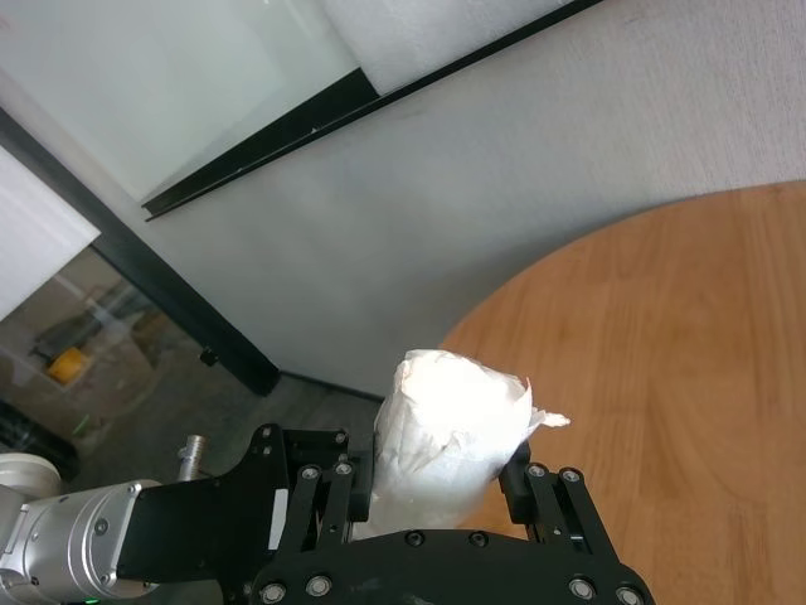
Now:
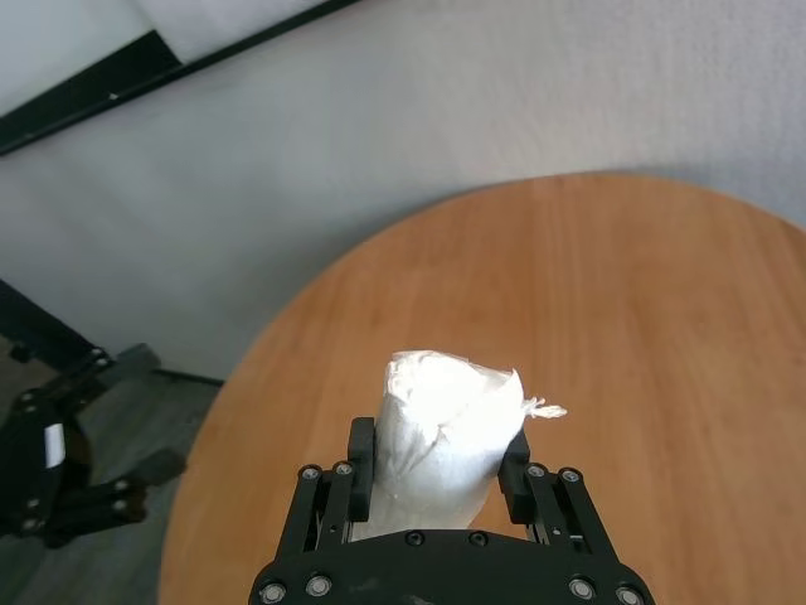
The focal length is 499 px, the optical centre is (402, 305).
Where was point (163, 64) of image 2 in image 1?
[362, 98]
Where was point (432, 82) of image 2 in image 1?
[629, 94]
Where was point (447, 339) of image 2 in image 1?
[646, 355]
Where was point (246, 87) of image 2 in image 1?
[434, 114]
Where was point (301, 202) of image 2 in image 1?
[475, 221]
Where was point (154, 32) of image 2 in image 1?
[359, 70]
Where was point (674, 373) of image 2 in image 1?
out of view
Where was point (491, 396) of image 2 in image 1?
moved
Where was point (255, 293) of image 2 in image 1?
[417, 310]
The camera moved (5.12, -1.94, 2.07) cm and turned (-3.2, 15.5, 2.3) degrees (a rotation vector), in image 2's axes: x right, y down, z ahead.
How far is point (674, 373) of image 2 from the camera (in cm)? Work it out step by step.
Match in image 1: out of view, so can't triangulate
Depth by eye ≈ 34.5 cm
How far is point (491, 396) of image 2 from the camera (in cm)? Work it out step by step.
Match in image 1: it moved, so can't triangulate
Depth by eye ≈ 14.3 cm
